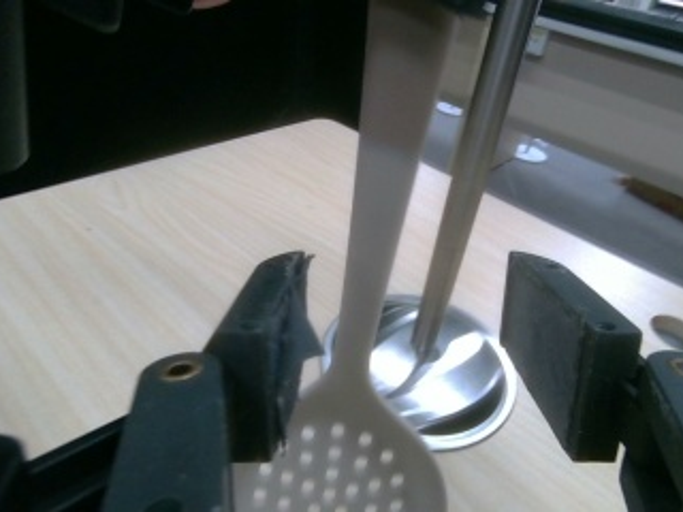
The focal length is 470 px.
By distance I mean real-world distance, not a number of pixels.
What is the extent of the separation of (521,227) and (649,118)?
3.862ft

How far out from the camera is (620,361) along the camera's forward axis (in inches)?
2.69

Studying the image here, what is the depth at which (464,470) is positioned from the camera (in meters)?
0.28

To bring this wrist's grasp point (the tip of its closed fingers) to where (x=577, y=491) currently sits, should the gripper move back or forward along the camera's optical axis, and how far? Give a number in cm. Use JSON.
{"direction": "forward", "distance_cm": 16.6}

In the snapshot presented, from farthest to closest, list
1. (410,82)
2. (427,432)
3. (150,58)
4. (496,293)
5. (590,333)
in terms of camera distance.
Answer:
(150,58)
(496,293)
(427,432)
(410,82)
(590,333)

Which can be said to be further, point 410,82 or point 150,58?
point 150,58

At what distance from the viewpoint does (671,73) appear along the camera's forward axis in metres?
1.28

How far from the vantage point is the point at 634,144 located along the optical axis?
1.41m

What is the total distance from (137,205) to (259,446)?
45.1 centimetres

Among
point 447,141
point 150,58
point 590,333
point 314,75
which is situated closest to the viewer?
point 590,333

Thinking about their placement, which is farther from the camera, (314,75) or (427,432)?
(314,75)

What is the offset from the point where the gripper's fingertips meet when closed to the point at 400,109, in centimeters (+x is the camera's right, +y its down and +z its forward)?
(0.1, -4.4, 0.7)

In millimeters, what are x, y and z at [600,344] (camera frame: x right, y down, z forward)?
(39, 13, 68)

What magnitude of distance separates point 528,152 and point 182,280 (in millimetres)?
2260

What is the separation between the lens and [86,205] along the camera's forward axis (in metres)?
0.47

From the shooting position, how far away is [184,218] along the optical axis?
1.530ft

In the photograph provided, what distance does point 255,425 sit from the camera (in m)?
0.07

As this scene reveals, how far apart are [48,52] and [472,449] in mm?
1022

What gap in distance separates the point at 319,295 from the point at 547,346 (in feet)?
1.05

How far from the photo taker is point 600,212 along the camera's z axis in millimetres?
1883

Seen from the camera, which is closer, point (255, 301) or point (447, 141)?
point (255, 301)

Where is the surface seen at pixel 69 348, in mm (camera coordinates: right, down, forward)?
(-188, 64, 330)

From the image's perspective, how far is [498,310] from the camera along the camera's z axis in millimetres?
404

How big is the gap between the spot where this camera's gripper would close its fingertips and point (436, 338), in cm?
22.7

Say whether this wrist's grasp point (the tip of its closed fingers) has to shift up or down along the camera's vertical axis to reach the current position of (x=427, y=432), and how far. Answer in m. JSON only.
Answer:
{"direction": "down", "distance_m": 0.107}

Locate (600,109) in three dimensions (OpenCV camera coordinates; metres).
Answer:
(0.835, -0.471, 1.445)

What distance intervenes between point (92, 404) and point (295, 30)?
1309 millimetres
